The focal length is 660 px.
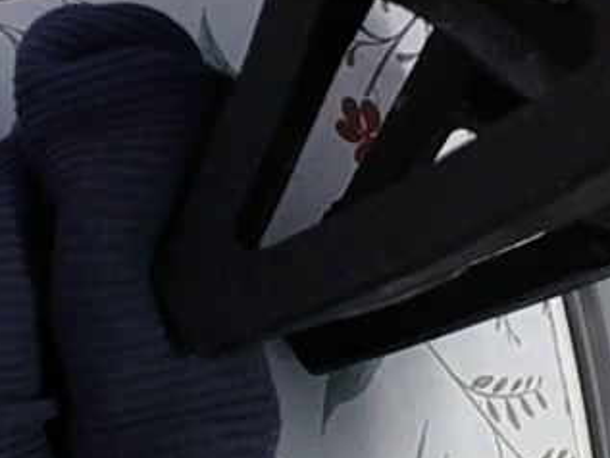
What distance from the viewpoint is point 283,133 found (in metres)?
0.083

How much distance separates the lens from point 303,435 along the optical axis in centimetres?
12.7

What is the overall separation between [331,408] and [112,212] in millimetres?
68

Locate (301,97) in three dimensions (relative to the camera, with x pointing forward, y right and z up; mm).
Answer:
(82, 0, 17)

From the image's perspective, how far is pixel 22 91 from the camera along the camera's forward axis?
94 mm

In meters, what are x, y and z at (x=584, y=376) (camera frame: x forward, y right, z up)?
(0.215, 0.099, -0.052)

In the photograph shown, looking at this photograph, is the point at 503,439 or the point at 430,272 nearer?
the point at 430,272

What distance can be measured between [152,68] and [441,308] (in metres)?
0.067

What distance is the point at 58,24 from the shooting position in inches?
3.86

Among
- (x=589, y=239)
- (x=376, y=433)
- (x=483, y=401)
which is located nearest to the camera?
(x=589, y=239)

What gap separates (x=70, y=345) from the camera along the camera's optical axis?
87 millimetres

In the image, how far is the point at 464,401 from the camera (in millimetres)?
154

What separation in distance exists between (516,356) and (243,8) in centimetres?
11.5

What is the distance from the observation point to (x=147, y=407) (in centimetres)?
8.6

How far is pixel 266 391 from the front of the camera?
9.4cm

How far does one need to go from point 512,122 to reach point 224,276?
0.040 meters

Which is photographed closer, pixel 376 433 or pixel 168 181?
pixel 168 181

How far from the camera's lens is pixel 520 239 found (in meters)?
0.070

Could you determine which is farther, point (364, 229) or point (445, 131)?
point (445, 131)

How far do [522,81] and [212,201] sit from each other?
42mm

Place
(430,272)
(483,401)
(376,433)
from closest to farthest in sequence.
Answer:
(430,272) < (376,433) < (483,401)

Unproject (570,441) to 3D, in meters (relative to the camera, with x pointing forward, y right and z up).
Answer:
(0.173, 0.078, -0.061)
